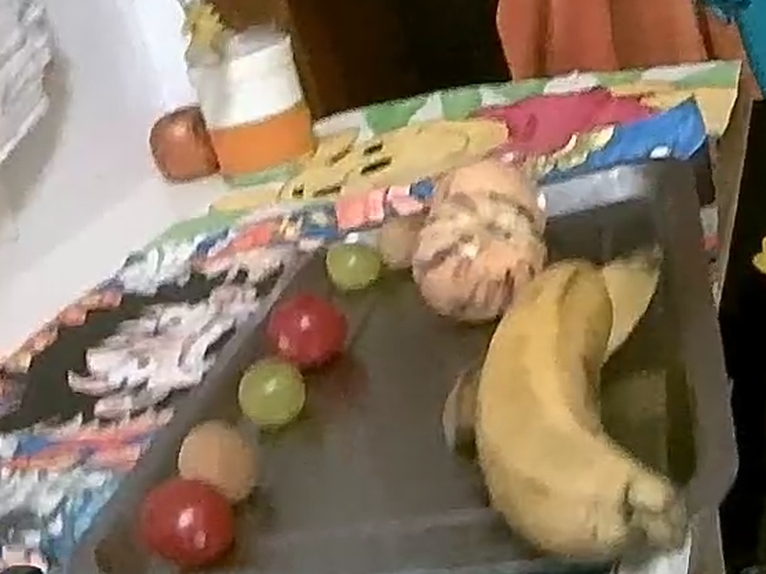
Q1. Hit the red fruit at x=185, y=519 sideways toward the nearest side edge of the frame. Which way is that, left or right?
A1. left

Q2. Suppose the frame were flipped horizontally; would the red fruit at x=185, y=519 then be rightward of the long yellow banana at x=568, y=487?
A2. yes

